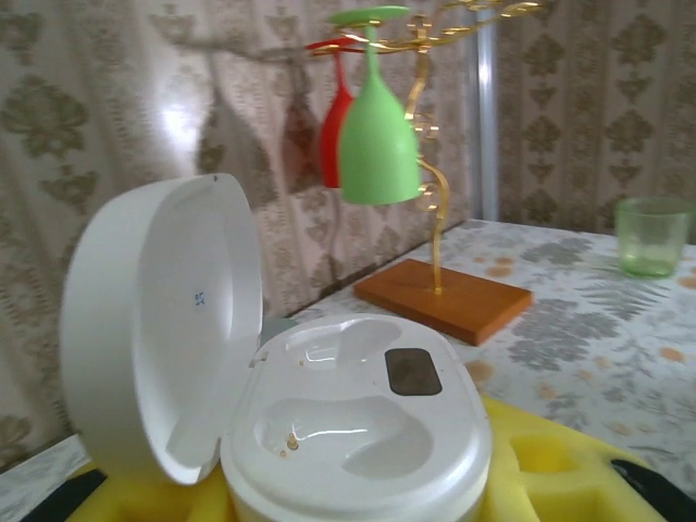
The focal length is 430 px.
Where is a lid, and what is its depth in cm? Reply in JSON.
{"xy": [150, 423], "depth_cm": 4.8}
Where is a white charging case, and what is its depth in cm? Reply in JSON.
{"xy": [353, 419], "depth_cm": 6.3}
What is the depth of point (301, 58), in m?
0.552
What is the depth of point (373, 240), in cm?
71.0
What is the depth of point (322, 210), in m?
0.620
